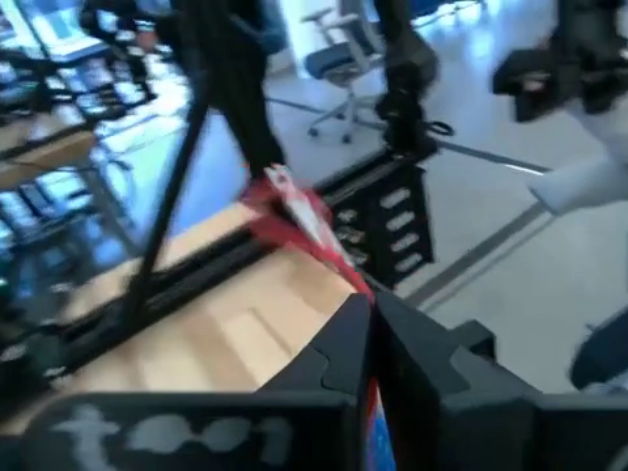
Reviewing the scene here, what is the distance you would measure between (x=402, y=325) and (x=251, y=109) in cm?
45.3

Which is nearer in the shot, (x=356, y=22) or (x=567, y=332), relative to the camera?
(x=567, y=332)

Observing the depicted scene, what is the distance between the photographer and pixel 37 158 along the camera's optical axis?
1.582 meters

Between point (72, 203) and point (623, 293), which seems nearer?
point (623, 293)

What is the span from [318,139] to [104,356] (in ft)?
9.025

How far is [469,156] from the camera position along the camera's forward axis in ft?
7.767

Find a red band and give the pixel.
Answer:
(295, 215)

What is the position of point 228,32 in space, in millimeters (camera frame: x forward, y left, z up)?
(462, 91, 219)

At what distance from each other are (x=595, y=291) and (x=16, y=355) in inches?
60.86

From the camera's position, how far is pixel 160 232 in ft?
1.576

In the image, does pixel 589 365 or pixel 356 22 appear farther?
pixel 356 22

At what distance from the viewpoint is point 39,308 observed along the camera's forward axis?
0.556 m

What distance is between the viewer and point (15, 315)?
0.471 m

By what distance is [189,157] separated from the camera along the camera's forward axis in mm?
468

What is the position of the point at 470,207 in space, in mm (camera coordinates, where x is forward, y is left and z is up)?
(1955, -737, 132)

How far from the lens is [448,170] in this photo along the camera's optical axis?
2.295 meters

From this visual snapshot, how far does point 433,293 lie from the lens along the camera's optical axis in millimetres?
1570

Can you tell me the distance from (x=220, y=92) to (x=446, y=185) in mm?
1891
